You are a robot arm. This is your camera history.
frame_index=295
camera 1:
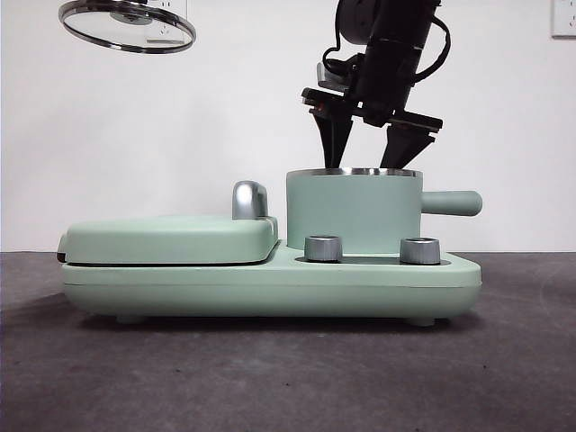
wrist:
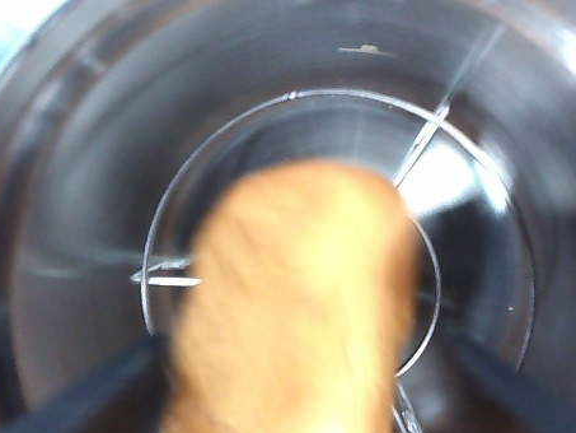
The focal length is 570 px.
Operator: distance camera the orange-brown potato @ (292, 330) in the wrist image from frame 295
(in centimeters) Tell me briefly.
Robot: That's 10.6cm.
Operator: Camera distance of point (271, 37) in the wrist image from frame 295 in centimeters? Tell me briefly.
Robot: Roughly 12.8cm.
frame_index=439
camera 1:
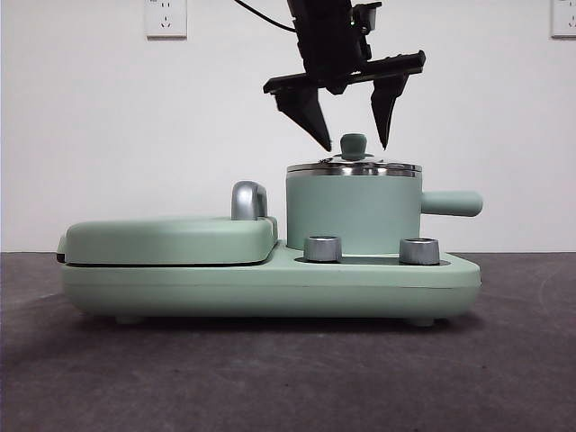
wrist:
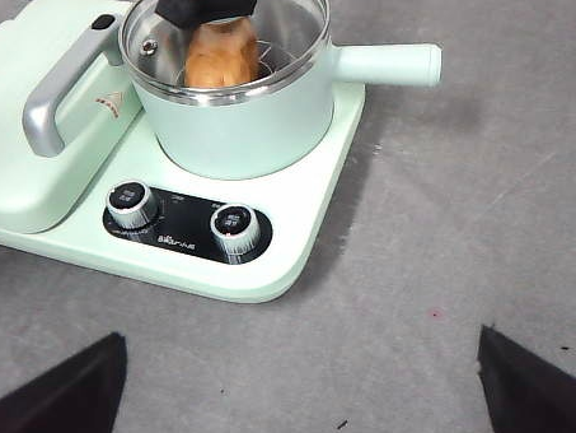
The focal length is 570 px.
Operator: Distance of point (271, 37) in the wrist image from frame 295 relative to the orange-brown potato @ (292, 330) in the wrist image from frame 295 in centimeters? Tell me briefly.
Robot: Estimated: 6.5cm.
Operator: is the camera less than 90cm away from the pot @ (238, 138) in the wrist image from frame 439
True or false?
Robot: true
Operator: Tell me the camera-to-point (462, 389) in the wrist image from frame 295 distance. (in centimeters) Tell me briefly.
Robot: 10.7cm from the camera.
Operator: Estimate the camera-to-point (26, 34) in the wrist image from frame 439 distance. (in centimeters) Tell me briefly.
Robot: Approximately 53.7cm.
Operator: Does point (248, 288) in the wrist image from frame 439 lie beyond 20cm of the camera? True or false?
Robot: true
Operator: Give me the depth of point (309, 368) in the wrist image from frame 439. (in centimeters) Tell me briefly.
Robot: 41.1cm or so.
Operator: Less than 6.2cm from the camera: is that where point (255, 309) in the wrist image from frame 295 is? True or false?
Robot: false
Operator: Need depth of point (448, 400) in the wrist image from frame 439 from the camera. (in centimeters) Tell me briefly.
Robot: It's about 38.8cm away.
